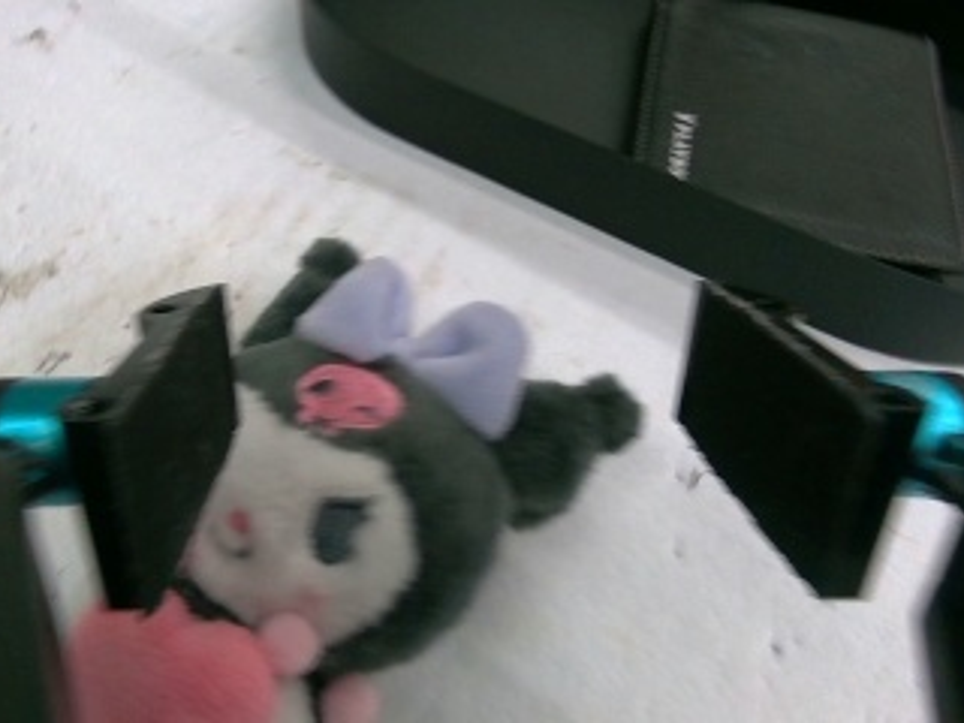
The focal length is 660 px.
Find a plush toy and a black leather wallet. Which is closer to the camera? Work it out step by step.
Plush toy: pixel (408, 450), depth: about 12.4 cm
Black leather wallet: pixel (790, 112), depth: about 21.3 cm
Depths: 12.4 < 21.3
Closer: plush toy
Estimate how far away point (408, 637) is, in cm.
12.2
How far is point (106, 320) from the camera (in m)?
0.179
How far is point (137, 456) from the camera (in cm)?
7.5
